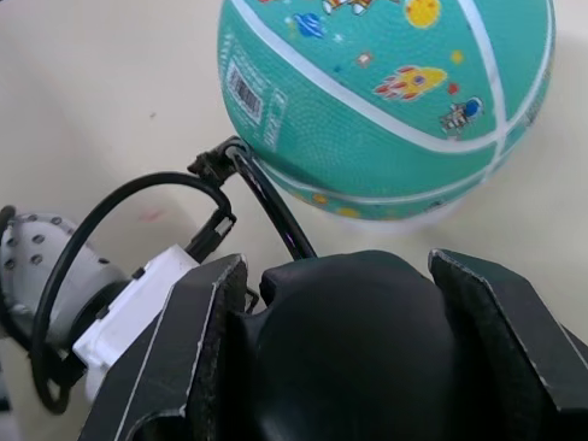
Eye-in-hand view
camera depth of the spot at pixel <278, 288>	8.0 centimeters
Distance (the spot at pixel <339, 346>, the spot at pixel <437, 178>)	16.2 centimeters
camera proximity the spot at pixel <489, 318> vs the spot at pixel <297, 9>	the spot at pixel <489, 318>
